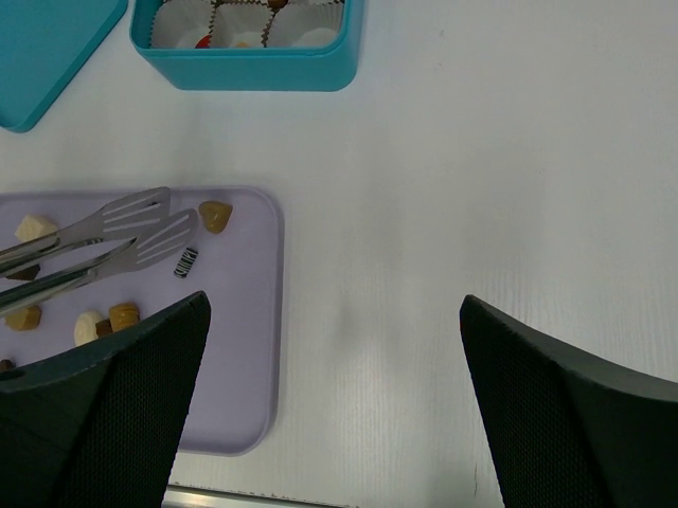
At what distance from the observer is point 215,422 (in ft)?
1.11

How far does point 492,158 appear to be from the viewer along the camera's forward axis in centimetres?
33.2

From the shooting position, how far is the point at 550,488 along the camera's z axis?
0.284 ft

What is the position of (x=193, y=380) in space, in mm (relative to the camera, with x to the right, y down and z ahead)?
(-48, 42, 135)

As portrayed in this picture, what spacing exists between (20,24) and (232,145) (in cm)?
28.0

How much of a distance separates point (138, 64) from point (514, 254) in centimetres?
38.8

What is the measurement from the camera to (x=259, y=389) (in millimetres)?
337

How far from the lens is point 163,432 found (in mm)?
112

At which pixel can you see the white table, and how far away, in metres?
(477, 159), 0.334 metres

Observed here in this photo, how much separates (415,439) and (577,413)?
264mm

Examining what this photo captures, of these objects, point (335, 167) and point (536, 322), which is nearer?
point (536, 322)

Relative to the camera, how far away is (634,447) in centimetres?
6.2

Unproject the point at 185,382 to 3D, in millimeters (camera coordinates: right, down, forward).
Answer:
(-48, 40, 128)

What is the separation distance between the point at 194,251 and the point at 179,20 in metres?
0.22

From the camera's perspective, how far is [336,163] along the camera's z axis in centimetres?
35.3

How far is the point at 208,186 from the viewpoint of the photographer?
0.37 metres

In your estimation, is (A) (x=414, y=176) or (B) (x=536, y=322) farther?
(A) (x=414, y=176)
